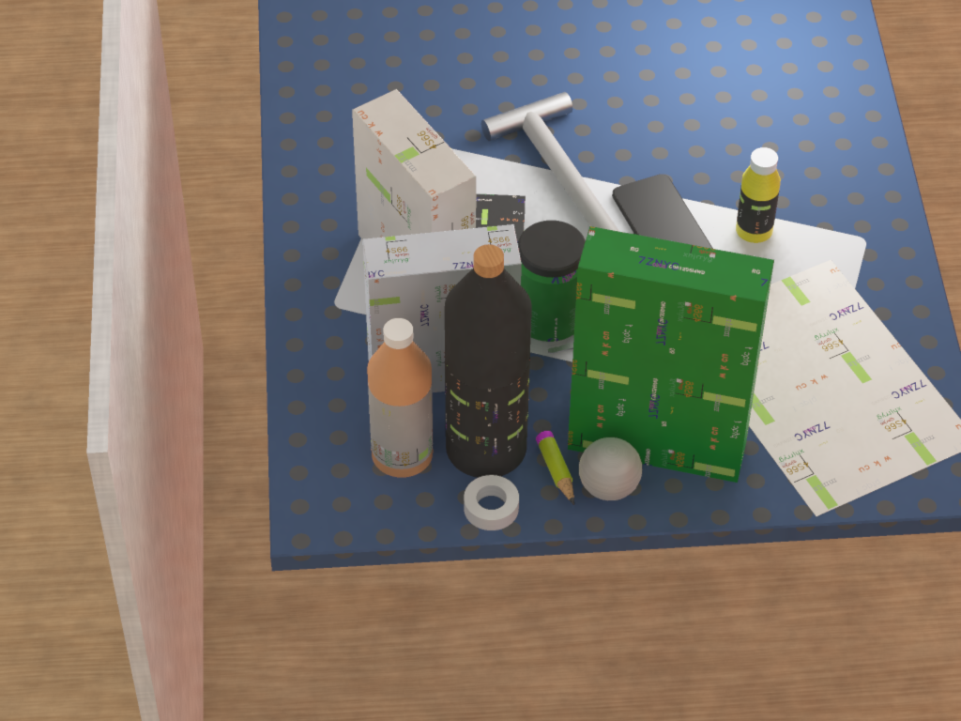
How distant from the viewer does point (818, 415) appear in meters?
2.618

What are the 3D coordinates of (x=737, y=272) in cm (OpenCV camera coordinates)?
(25.2, -8.6, 234.9)

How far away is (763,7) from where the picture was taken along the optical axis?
9.920 feet

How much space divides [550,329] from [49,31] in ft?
6.273

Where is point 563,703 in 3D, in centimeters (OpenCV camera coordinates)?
(11.9, 49.0, 342.1)

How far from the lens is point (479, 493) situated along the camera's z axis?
2534 mm

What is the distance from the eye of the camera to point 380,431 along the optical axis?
251.1 centimetres

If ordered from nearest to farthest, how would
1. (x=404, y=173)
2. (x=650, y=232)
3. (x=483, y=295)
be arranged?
(x=483, y=295), (x=404, y=173), (x=650, y=232)

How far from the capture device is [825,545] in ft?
11.792

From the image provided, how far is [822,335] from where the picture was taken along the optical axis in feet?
8.821

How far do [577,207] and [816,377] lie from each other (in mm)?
355

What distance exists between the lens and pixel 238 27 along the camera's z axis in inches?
168.82

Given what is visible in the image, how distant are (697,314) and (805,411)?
309mm

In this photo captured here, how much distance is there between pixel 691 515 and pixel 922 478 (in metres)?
0.255

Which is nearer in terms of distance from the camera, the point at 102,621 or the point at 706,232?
the point at 706,232

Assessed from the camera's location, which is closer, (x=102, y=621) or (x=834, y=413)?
(x=834, y=413)

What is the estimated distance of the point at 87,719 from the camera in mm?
3400
